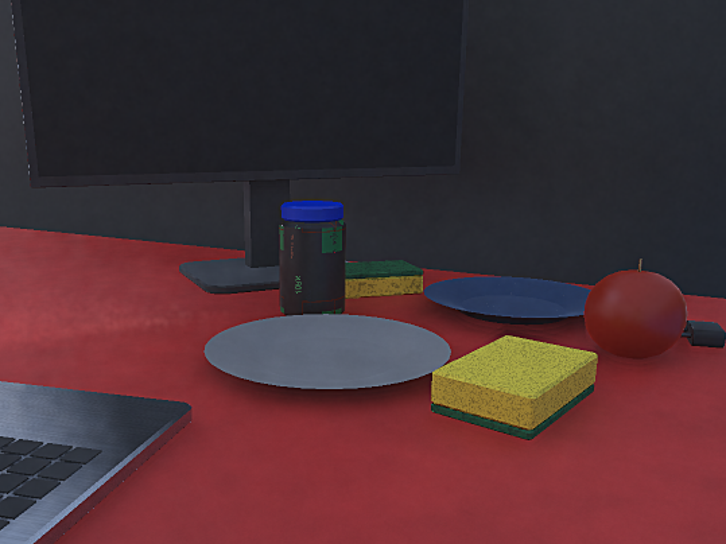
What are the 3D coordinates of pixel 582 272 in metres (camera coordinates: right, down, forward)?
(0.342, 0.002, 1.123)

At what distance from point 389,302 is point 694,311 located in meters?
0.319

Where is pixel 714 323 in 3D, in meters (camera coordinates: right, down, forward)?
(0.317, 0.048, 0.654)

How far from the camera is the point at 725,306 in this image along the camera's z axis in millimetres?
785

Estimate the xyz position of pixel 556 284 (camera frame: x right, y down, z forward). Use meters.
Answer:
(0.218, 0.015, 0.807)

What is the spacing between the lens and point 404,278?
808 millimetres

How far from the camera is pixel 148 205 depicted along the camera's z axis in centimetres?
147.9

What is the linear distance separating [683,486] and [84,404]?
361 millimetres

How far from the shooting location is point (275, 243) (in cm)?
91.7

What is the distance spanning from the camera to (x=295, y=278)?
682mm

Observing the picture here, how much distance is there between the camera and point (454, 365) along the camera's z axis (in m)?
0.480

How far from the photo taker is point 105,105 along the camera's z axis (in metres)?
0.780

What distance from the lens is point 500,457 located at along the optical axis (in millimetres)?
410

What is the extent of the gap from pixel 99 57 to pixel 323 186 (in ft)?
1.877

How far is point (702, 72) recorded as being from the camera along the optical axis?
3.320 ft

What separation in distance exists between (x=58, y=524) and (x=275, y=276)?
1.837 ft
